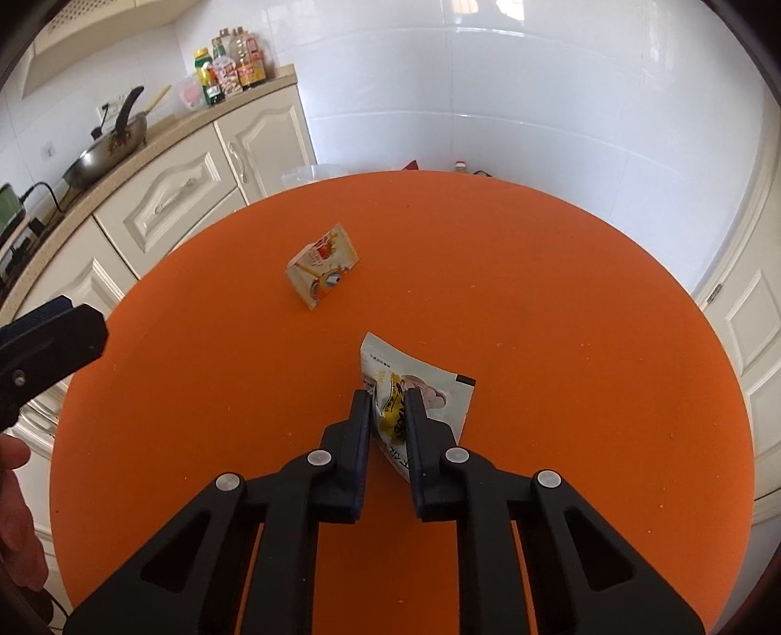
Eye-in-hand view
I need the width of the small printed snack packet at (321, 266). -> Around 31 millimeters across.
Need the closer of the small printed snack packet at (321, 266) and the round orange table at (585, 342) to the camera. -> The round orange table is nearer the lens.
